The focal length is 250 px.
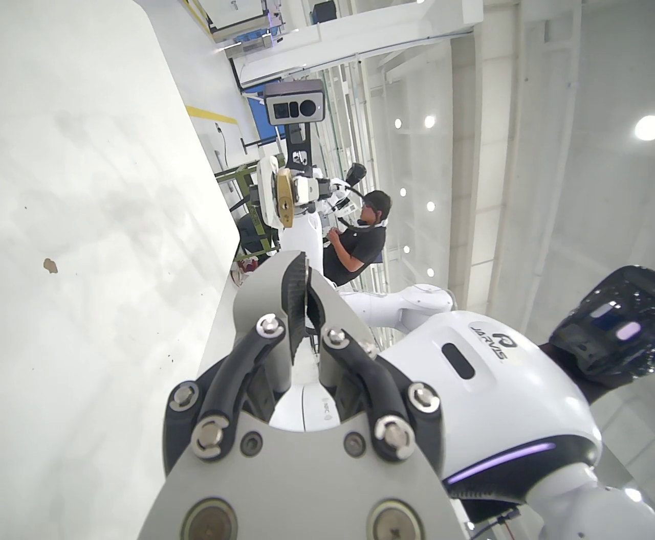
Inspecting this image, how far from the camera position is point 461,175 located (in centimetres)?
386.5

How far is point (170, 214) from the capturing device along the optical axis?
424 millimetres

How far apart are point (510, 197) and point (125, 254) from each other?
4.363 metres

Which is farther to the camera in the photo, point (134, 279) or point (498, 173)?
point (498, 173)

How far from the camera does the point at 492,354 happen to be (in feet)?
1.143

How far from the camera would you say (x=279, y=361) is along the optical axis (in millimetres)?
88

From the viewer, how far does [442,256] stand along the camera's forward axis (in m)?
4.876

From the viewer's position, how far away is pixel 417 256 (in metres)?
5.608

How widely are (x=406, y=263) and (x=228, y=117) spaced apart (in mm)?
4817

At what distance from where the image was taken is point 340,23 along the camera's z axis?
3.417 metres

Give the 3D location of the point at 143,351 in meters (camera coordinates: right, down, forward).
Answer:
(-0.199, 0.094, 0.285)

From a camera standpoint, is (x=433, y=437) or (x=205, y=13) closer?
(x=433, y=437)

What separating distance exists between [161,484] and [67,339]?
18.9 centimetres

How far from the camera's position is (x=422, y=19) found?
306.4 cm

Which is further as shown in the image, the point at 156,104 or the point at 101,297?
the point at 156,104

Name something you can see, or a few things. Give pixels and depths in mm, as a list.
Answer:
- padlock (284, 197): 203 mm

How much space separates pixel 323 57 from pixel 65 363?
4.989 metres

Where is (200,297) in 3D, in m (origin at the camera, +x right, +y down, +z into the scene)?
(-0.203, 0.046, 0.453)
